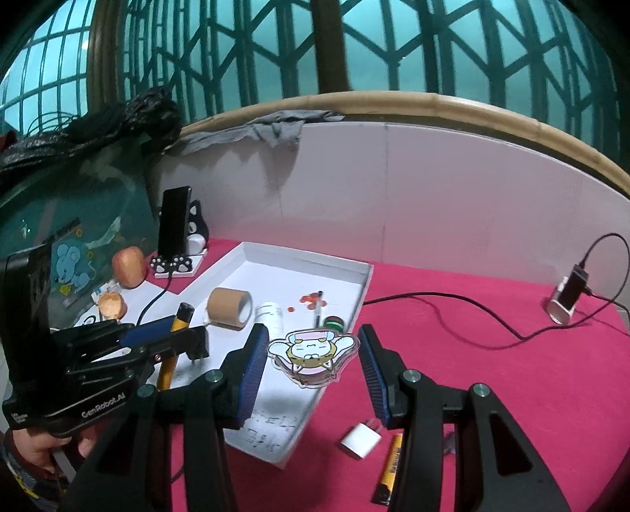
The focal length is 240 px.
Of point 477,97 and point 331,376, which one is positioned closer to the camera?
point 331,376

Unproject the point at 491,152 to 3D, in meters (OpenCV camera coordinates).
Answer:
(0.277, -0.176, 0.268)

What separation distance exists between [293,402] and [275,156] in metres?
0.383

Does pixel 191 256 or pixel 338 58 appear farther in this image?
pixel 191 256

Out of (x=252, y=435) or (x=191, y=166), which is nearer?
(x=252, y=435)

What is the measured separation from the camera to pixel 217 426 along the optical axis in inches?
2.44

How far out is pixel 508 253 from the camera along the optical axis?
336 mm

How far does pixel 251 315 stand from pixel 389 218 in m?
0.273

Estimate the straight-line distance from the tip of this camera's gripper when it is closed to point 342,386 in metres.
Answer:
0.161

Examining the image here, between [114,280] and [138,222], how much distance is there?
162 millimetres

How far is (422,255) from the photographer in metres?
0.406

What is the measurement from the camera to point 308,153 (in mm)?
377

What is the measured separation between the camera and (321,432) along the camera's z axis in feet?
0.677

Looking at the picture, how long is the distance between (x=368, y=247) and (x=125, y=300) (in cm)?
49.8

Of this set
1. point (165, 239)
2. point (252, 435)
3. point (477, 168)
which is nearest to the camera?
point (252, 435)

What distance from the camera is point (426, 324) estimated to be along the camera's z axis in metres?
0.310

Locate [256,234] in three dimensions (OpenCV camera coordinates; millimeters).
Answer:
(-121, -68, 509)

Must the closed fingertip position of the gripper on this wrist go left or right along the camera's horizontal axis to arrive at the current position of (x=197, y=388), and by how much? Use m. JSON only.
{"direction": "left", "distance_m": 0.041}

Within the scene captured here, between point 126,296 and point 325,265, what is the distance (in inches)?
16.24

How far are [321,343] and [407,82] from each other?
0.592m

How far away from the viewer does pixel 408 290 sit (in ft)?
1.219

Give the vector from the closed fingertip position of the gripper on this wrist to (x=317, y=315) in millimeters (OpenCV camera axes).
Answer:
(5, 33, 208)

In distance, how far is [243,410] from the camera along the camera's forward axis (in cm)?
6.9

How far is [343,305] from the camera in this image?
352mm

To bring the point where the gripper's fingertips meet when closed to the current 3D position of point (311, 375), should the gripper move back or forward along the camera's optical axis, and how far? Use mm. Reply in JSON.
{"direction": "back", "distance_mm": 29}

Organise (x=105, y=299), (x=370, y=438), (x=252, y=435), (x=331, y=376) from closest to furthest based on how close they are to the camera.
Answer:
1. (x=331, y=376)
2. (x=370, y=438)
3. (x=252, y=435)
4. (x=105, y=299)

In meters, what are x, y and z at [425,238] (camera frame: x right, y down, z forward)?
(0.195, -0.049, 0.388)
